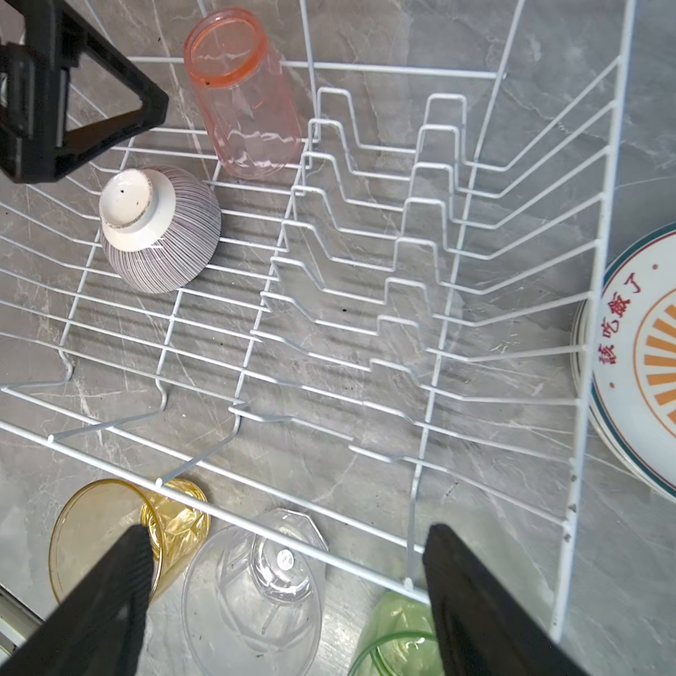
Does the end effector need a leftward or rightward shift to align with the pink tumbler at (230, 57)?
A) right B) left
B
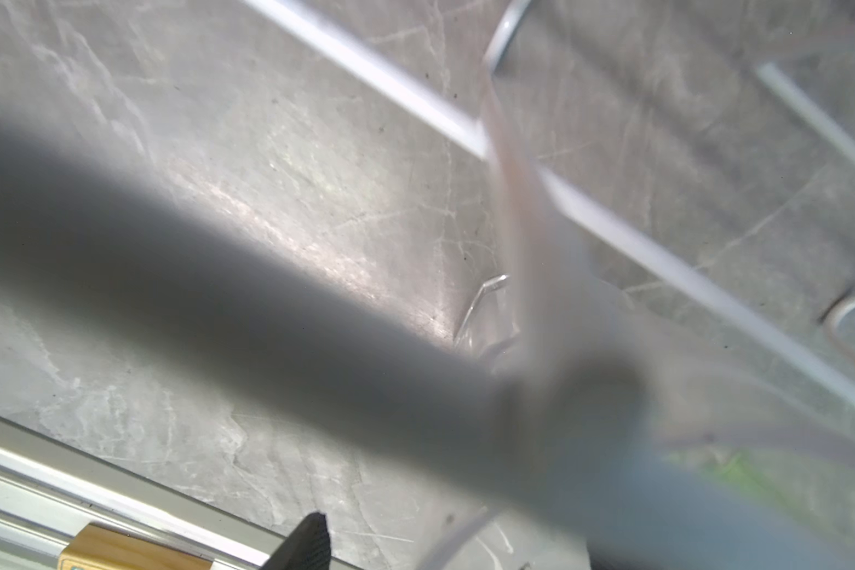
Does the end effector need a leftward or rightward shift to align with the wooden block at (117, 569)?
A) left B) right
A
